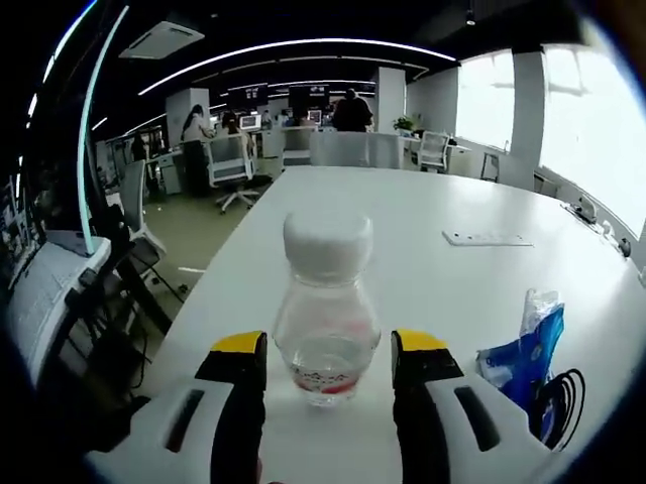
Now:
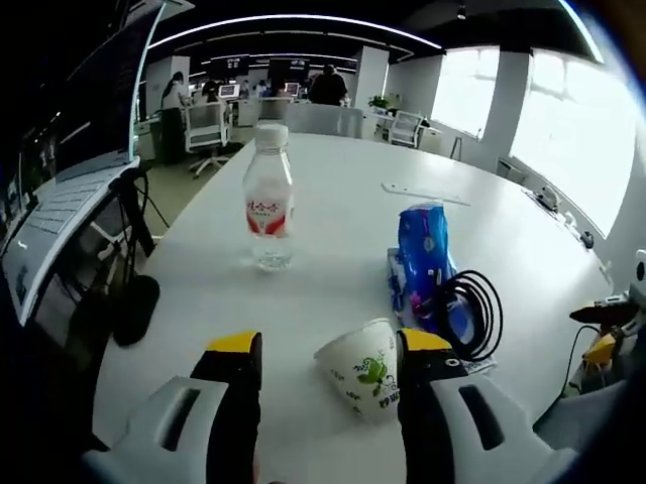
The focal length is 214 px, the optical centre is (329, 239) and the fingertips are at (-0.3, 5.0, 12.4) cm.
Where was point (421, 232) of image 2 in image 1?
[532, 344]
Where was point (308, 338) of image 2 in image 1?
out of view
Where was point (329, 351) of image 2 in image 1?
out of view
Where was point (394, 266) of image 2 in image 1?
[484, 370]
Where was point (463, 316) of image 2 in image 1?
[550, 413]
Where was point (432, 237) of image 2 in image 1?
[541, 345]
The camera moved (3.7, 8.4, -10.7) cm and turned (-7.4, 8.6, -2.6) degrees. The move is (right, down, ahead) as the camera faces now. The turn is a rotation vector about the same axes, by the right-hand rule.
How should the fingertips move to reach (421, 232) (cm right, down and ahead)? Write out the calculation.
Same point in image 1: (532, 344)
Lens distortion: too large to triangulate
Depth: about 23.9 cm
Right of the camera: about 11.0 cm
Down from the camera: about -0.9 cm
From the fingertips = (right, down, depth) - fingertips = (11.0, -0.9, 23.9) - (-0.3, 5.0, 12.4) = (11.3, -5.9, 11.5) cm
Is that point where the fingertips would close? no
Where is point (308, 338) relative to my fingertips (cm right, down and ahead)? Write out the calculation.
Same point in image 1: out of view, so can't triangulate
Depth: about 20.4 cm
Right of the camera: about -2.2 cm
Down from the camera: about 10.2 cm
From the fingertips = (right, down, depth) - fingertips = (-2.2, 10.2, 20.4) - (-0.3, 5.0, 12.4) = (-1.9, 5.2, 8.0) cm
Is that point where the fingertips would close? no
